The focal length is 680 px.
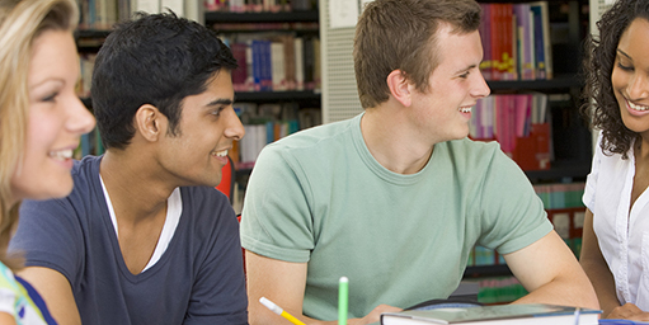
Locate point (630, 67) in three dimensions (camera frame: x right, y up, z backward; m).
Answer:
(0.69, 0.21, -1.54)

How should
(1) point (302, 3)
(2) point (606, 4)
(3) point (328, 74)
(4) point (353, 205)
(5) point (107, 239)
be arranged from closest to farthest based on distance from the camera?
(5) point (107, 239)
(4) point (353, 205)
(2) point (606, 4)
(3) point (328, 74)
(1) point (302, 3)

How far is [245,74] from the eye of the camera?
12.8ft

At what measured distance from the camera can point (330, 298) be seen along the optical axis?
1.48 metres

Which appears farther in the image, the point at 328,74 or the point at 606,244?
the point at 328,74

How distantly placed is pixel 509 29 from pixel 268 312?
2.54 meters

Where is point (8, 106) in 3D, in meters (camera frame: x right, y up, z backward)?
(-0.32, 0.06, -0.69)

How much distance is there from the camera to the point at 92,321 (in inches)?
47.1

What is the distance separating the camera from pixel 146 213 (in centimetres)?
129

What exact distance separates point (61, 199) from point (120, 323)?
245 mm

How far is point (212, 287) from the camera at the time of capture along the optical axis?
4.42 feet

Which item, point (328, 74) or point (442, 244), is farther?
point (328, 74)

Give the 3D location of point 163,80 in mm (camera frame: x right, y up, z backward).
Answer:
(-296, 150, -1243)

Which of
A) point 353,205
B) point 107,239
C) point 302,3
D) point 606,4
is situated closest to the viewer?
point 107,239

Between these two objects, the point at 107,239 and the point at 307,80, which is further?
the point at 307,80

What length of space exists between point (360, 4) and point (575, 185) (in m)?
1.52

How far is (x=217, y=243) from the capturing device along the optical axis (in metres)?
1.35

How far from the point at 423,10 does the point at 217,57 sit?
489 mm

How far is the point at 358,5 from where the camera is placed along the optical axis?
3027 mm

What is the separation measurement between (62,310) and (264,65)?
3.00 m

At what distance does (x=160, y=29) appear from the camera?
4.19 feet

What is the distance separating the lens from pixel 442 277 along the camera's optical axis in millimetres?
1485

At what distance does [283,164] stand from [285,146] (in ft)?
0.21
